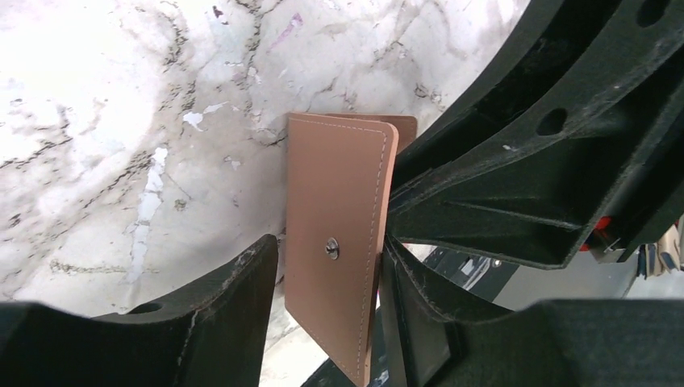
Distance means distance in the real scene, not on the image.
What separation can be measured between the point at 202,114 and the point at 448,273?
0.793 feet

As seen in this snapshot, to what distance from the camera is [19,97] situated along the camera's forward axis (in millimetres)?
116

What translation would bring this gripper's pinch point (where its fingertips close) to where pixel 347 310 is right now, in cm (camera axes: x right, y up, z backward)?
(0.8, -3.0, -0.2)

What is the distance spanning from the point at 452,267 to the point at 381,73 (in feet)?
0.605

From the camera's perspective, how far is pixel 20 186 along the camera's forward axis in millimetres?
121

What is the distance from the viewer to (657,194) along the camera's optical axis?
11.0 cm

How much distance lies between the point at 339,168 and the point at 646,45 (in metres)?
0.099

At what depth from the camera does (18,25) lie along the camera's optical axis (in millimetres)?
113

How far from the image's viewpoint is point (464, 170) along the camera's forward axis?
0.398 ft

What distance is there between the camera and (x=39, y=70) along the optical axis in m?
0.118

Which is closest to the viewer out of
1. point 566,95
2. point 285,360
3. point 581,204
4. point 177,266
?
point 566,95

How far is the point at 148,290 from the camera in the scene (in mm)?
155

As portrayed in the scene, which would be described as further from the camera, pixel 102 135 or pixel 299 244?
pixel 299 244

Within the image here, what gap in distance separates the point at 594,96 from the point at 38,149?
178 millimetres

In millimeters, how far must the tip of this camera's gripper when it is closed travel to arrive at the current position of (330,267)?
15

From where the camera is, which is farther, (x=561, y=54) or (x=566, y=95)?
(x=561, y=54)

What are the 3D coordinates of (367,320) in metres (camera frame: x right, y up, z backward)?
(0.009, -0.050, -0.141)

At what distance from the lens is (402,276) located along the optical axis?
98mm

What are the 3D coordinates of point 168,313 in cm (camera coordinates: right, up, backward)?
(-3.4, -2.2, -6.7)

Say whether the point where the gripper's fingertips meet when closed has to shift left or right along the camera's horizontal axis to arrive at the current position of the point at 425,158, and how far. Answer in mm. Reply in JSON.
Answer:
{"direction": "right", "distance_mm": 41}

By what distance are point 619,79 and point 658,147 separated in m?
0.035

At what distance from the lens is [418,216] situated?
0.458 ft

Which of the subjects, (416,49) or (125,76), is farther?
(416,49)

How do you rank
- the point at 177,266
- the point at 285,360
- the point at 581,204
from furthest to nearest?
the point at 285,360, the point at 177,266, the point at 581,204

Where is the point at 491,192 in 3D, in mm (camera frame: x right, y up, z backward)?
(55, 2, -130)

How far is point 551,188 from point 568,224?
0.046 feet

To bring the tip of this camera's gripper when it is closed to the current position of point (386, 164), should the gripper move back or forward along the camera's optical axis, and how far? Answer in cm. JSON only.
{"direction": "back", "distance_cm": 2.7}
